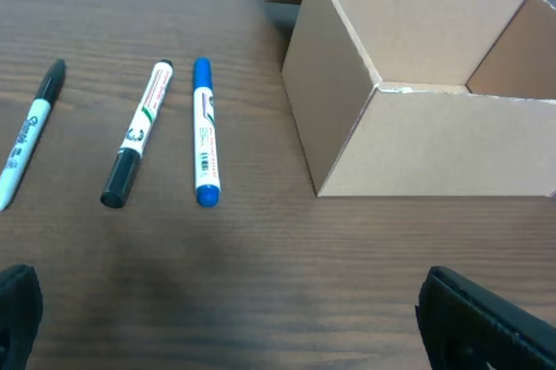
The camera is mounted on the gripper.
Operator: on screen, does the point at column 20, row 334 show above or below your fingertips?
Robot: In the camera image, the point at column 20, row 334 is below the fingertips.
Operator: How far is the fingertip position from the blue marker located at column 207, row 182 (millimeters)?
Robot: The distance from the fingertips to the blue marker located at column 207, row 182 is 163 mm.
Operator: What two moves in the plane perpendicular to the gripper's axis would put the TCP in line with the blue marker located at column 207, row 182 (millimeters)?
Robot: Aligning the claw with the blue marker located at column 207, row 182 in the gripper frame takes 11 mm to the left and 63 mm down.
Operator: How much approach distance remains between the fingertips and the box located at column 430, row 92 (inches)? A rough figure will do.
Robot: Ignoring sideways offset, the box located at column 430, row 92 is ahead of the fingertips along the gripper's axis by 5 in.
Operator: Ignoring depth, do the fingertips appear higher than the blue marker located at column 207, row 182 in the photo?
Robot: No.
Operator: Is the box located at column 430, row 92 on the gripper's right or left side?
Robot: For alignment with the box located at column 430, row 92, the direction of travel is right.
